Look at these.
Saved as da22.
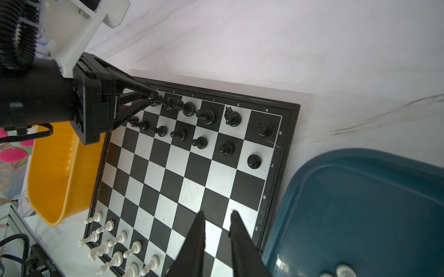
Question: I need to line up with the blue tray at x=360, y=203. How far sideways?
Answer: Right by 0.146m

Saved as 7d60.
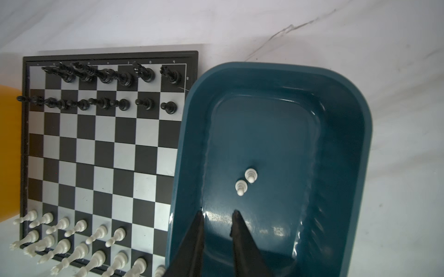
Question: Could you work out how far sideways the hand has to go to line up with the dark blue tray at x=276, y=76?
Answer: Right by 0.061m

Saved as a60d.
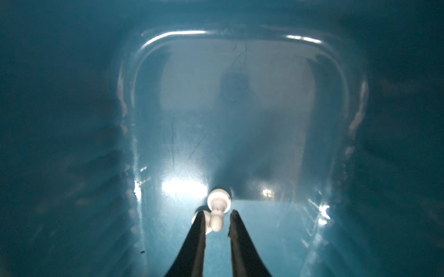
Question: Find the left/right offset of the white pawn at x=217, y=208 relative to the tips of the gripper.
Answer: Right by 0.002m

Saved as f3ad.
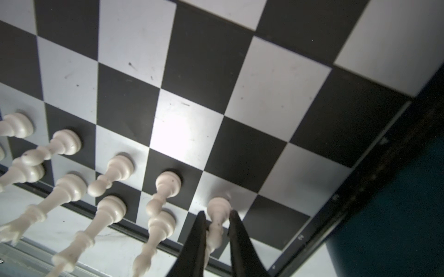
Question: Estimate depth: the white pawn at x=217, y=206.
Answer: 0.096m

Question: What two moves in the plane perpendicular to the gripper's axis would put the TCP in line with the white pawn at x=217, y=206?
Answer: Right by 0.002m / up by 0.005m

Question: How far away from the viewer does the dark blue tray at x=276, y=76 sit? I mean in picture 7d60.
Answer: 0.151m

